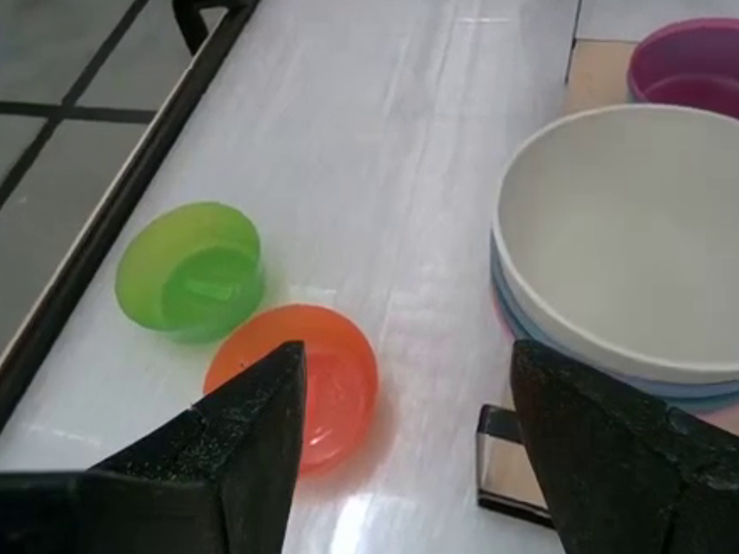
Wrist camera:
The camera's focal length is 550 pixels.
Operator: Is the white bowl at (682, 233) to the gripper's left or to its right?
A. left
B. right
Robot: B
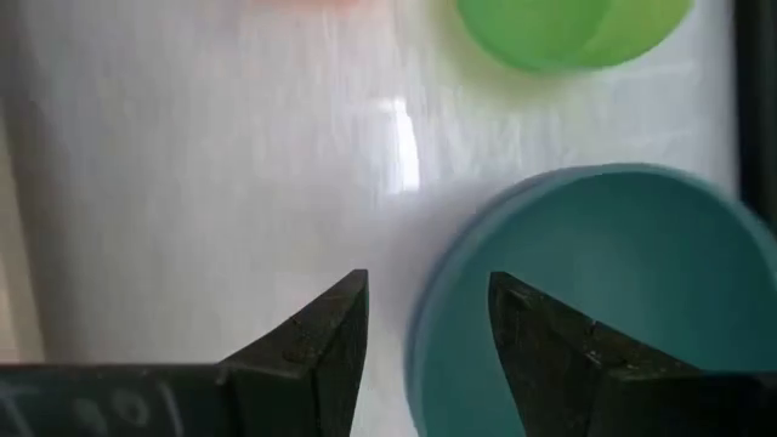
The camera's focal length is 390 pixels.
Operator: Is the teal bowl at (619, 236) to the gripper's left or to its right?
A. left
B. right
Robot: B
